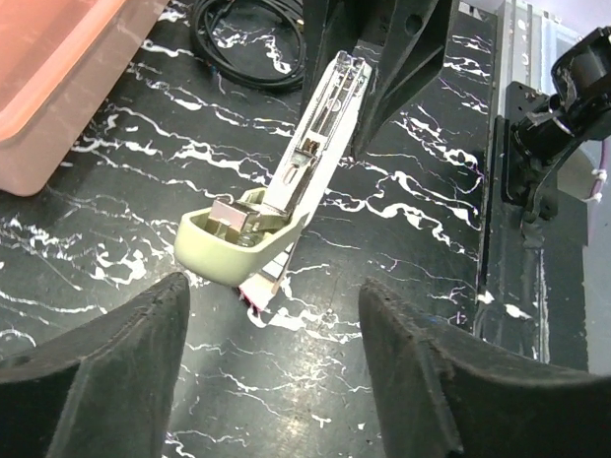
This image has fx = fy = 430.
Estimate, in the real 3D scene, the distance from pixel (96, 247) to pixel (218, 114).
Taking depth into account, pixel (96, 247) and pixel (218, 114) are 18.3 centimeters apart.

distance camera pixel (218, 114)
From the lens, pixel (218, 114) is about 43.7 centimeters away.

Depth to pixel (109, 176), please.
Along the camera's viewing axis, pixel (109, 176) is 37.4 centimeters out.

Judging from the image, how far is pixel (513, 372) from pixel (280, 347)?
Pixel (280, 347) lies at a distance from pixel (513, 372) of about 30.4 centimeters.

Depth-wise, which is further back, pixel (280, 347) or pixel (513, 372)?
Between pixel (280, 347) and pixel (513, 372), the more distant from the lens is pixel (280, 347).

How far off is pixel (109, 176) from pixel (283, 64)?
The 3D distance between pixel (283, 64) and pixel (109, 176) comes to 23.8 centimeters.

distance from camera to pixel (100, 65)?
From where the picture was taken, pixel (100, 65) is about 34.6 centimeters away.

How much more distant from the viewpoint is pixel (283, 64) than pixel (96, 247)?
The depth of pixel (283, 64) exceeds that of pixel (96, 247) by 14.6 centimeters.

